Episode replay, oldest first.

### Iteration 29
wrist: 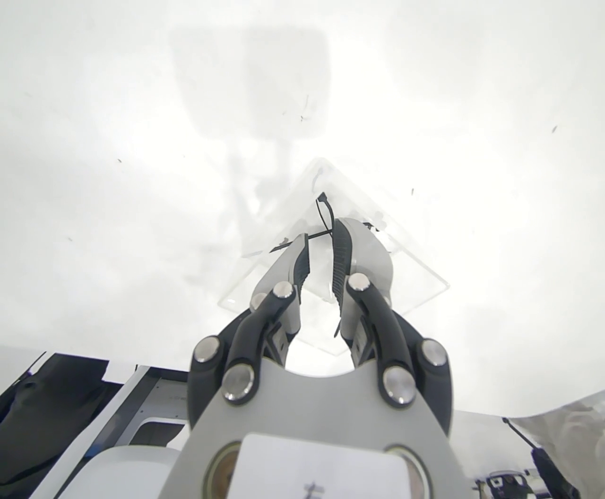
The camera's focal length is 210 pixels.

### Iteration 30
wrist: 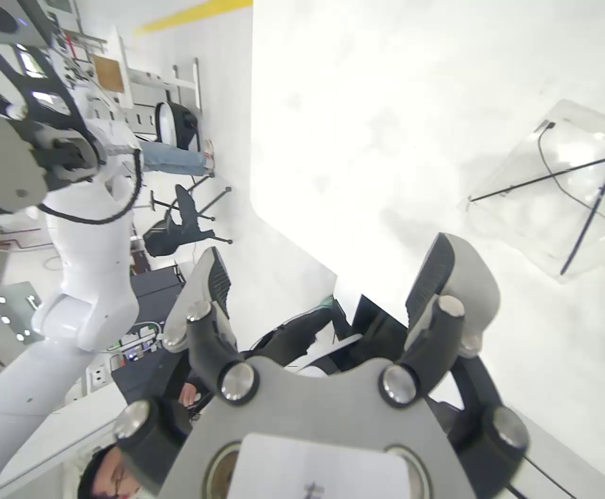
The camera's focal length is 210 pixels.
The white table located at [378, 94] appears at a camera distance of twenty-six centimetres.
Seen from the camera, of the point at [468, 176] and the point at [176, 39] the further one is the point at [176, 39].
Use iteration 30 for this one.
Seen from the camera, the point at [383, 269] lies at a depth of thirty centimetres.
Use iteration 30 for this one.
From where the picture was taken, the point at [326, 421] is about five centimetres away.
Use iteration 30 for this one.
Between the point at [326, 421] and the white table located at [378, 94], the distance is thirty centimetres.
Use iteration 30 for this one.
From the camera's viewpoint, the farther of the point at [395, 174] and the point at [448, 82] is the point at [395, 174].
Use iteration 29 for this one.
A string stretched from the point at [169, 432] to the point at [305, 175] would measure seventy-six centimetres.
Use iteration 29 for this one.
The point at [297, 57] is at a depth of nine centimetres.
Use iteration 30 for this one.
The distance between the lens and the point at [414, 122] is twenty-three centimetres.
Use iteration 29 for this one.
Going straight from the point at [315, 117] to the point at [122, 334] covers twenty-five centimetres.
